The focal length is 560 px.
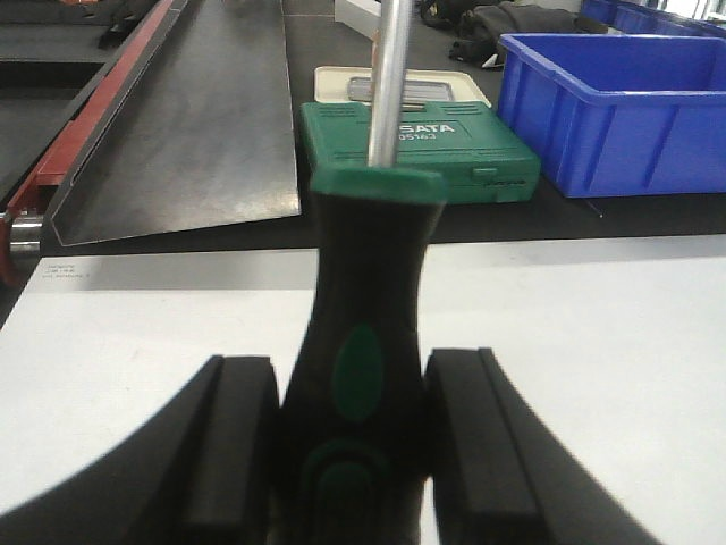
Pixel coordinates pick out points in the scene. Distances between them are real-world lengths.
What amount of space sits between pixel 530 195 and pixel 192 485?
33.41 inches

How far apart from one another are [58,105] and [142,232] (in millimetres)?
900

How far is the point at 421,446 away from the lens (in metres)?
0.10

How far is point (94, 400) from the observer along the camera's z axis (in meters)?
0.56

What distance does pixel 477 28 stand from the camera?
5.049 feet

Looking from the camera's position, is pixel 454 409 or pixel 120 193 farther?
pixel 120 193

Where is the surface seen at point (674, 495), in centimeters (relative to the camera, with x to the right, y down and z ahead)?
(28.8, 21.9, 50.1)

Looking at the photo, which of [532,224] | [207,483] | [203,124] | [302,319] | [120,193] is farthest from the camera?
[203,124]

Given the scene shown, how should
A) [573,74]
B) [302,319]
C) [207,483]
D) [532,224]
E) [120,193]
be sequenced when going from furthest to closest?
[573,74] → [532,224] → [120,193] → [302,319] → [207,483]

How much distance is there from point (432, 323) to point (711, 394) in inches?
12.01

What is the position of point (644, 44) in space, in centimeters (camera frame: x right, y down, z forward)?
(56.8, -39.3, 108.9)

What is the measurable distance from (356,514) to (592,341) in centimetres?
64.3

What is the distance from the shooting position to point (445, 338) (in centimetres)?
66.1

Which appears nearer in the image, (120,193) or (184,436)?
(184,436)

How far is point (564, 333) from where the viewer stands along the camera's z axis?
67.9 cm

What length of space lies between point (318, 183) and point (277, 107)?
3.285ft

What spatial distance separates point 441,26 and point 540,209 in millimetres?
1208

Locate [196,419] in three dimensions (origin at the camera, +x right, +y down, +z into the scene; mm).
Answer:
(-24, 27, 90)

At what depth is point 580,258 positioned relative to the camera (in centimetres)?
81.7

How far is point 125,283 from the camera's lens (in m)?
0.72

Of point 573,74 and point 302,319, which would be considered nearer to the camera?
point 302,319

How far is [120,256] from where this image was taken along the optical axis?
0.77 meters

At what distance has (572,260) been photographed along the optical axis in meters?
0.81
